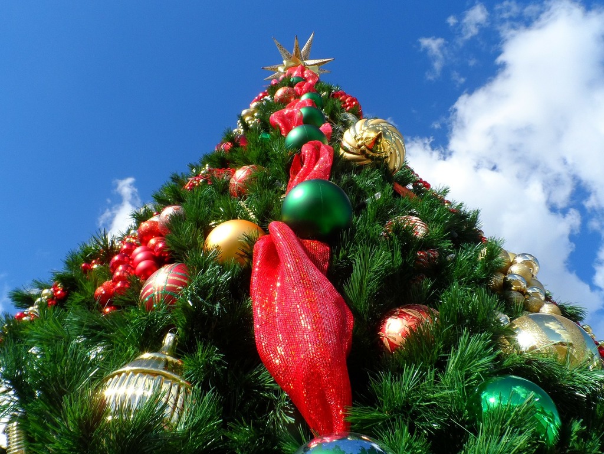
- how far away is the green ornament ball near column 517, row 398 from the camera in this shot
- 115.2 centimetres
- how far away is the gold glitter ornament near column 148, row 383 from the camera in this shot
- 120.0 centimetres
- how far away is the gold textured ornament near column 553, row 339 from the camera in this shot
- 155.6 centimetres
- I'm curious how wide the gold glitter ornament near column 148, row 383 is.
- 17.5 centimetres
